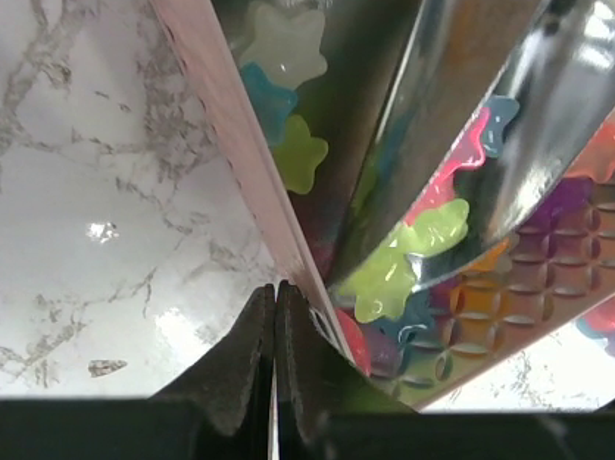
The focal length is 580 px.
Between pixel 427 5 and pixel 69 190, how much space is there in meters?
0.09

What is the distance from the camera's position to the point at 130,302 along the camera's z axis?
161mm

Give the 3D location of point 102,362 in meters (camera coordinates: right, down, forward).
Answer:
(-0.061, 0.039, 0.168)

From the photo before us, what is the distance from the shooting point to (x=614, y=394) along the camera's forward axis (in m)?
0.33

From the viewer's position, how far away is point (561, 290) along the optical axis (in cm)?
17.5

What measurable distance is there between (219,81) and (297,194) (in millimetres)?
53

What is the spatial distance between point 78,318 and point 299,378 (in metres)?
0.09

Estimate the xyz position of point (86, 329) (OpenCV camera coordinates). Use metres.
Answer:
(-0.062, 0.028, 0.159)

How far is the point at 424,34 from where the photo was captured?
0.390 feet

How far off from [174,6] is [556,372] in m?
0.26

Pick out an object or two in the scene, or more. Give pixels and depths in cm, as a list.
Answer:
- candies (300, 152): 14.7 cm
- scoop (539, 63): 12.7 cm

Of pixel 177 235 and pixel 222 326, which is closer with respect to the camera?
pixel 177 235

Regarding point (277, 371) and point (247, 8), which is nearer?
point (277, 371)

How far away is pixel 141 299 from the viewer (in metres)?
0.16

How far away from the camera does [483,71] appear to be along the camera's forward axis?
0.11 m

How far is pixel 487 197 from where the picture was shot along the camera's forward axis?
14.7cm

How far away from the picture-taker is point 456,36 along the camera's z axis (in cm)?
11.2
